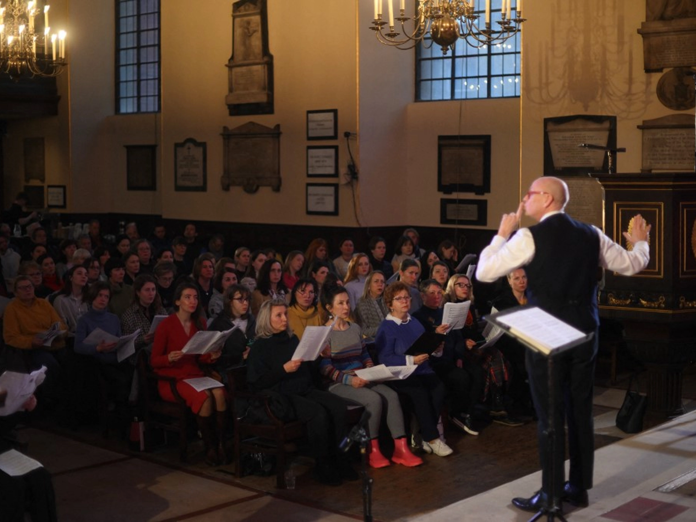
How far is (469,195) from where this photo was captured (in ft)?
43.7

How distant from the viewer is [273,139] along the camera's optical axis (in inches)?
579

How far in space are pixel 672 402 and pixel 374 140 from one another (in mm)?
7080

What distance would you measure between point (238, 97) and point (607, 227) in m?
8.92

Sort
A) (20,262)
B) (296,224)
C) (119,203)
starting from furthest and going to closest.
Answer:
(119,203) → (296,224) → (20,262)

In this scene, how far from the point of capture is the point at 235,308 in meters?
7.54

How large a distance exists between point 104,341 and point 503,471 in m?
3.07

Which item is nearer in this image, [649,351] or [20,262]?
[649,351]

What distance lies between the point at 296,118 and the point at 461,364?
7349mm

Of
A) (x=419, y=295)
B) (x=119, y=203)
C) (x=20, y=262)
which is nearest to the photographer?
(x=419, y=295)

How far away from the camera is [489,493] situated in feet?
16.8

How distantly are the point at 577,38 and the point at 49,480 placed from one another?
7.87 metres

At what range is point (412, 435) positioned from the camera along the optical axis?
723 centimetres

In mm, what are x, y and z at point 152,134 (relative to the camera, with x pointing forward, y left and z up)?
(17310, 3387, 2194)

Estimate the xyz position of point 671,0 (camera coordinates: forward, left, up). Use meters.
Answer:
(10.06, -3.23, 2.61)

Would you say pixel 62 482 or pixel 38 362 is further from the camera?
pixel 38 362

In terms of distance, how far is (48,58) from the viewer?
16.7 meters

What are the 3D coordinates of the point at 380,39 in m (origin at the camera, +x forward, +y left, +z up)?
(13.28, -0.43, 2.93)

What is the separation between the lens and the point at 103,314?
782 centimetres

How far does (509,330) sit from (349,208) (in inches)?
396

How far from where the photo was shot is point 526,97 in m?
11.2

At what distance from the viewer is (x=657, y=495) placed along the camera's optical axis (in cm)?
497

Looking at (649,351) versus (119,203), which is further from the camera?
(119,203)
